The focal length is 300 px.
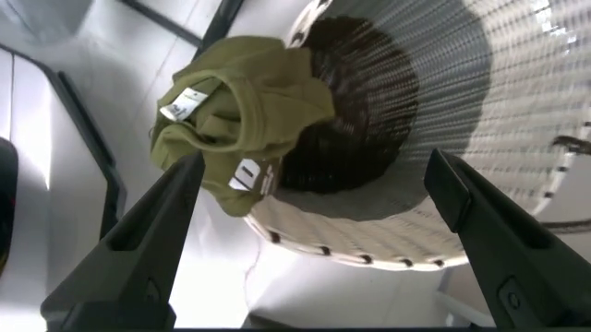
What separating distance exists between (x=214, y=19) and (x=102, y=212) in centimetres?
43.8

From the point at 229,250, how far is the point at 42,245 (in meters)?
0.381

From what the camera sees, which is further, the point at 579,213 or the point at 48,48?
the point at 579,213

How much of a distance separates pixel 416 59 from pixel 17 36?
2.405 ft

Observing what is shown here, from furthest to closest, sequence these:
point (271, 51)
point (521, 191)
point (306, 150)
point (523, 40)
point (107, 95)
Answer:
point (306, 150)
point (107, 95)
point (523, 40)
point (521, 191)
point (271, 51)

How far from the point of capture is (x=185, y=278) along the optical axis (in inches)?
26.14

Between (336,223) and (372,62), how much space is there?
0.446m

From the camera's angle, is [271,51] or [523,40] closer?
[271,51]

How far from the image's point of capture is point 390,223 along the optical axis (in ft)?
1.249

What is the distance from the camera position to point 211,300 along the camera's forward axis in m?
0.690

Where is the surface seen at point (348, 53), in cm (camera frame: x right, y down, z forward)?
(12.3, -24.8, 65.9)

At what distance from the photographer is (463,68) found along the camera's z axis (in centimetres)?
54.0

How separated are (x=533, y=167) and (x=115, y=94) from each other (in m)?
0.679

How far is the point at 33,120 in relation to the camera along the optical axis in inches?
12.62

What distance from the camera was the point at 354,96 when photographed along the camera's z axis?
716mm

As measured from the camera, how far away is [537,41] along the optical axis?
438mm

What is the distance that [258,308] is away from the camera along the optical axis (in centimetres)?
73.5

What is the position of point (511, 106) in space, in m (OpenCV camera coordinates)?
(0.328, -0.090, 0.443)

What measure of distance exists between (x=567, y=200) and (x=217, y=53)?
937 millimetres

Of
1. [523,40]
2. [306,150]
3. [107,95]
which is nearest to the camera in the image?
[523,40]

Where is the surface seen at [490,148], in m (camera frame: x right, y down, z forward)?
(0.286, -0.025, 0.427)

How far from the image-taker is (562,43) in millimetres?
412

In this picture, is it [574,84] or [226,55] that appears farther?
[574,84]
